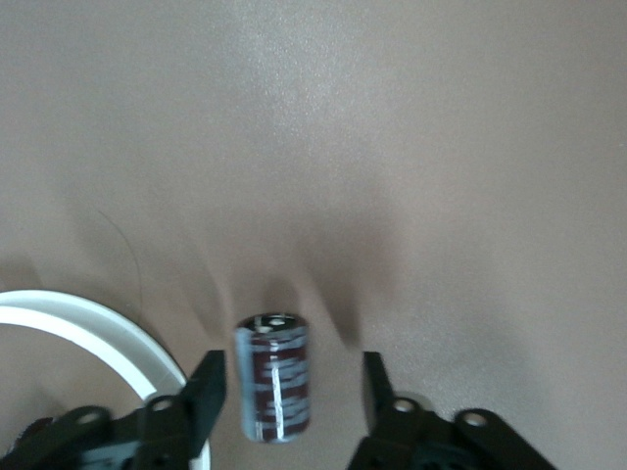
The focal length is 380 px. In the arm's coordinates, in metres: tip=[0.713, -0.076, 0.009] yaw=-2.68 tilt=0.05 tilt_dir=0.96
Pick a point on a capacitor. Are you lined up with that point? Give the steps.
Capacitor: at (270, 340)
Going straight down, the gripper lands at: (292, 382)
Error right in the image ≈ -0.006 m
Error up in the image ≈ 0.023 m
Image right, in the arm's axes = (cos(yaw), sin(yaw)) = (cos(-2.68), sin(-2.68)) = (-0.895, -0.445)
Image up, in the arm's axes = (-sin(yaw), cos(yaw)) = (0.445, -0.895)
Move = error right × image right + error up × image up = -0.006 × (-0.895, -0.445) + 0.023 × (0.445, -0.895) = (0.016, -0.018) m
Target = tip + move = (0.713, -0.076) + (0.016, -0.018) = (0.729, -0.094) m
Length of the move = √(0.016² + (-0.018)²) = 0.024 m
Lined up (within 0.02 m)? 0.024 ≥ 0.02, so no
